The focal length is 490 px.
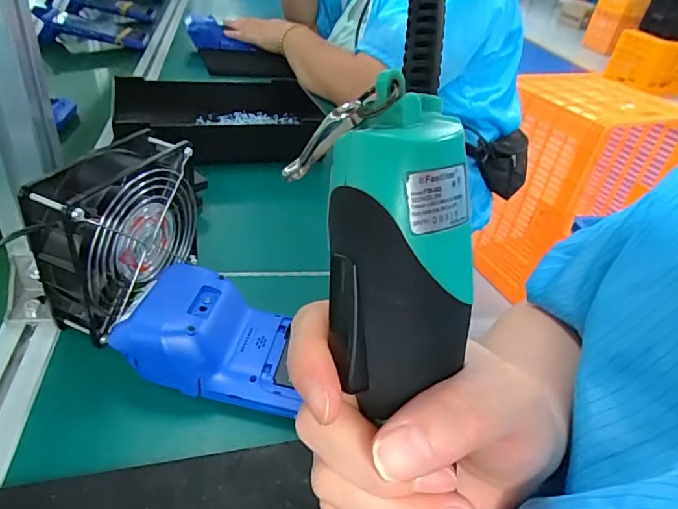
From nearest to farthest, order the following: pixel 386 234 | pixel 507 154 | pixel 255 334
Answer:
pixel 386 234, pixel 255 334, pixel 507 154

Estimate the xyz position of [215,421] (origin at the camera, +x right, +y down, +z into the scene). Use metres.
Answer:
(-0.080, 0.108, 0.314)

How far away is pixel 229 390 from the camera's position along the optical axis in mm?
316

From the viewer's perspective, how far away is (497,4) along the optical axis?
825 mm

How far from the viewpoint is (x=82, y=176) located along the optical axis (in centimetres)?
32.7

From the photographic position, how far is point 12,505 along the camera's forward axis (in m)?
0.243

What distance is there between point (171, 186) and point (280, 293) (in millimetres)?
140

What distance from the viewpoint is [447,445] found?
13.7 centimetres

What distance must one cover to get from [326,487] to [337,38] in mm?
939

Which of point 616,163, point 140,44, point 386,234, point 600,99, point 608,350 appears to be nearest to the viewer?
point 386,234

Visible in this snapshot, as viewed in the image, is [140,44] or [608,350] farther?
[140,44]

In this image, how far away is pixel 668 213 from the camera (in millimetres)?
230

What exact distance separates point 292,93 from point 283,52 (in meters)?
0.226

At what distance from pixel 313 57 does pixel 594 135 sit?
30.86 inches

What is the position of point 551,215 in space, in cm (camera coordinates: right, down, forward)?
(60.2, -10.9, 140.6)

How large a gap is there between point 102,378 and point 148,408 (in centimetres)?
4.4

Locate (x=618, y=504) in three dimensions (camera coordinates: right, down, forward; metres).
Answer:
(0.085, 0.077, 0.152)

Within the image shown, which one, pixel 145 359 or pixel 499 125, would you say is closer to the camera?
pixel 145 359

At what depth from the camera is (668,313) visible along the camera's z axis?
0.652 ft

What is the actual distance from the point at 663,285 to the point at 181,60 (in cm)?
87.2

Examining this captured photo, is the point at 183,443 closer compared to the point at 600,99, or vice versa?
the point at 183,443

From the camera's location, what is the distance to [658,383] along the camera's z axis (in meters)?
0.194

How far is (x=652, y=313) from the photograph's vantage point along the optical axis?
20.5 centimetres
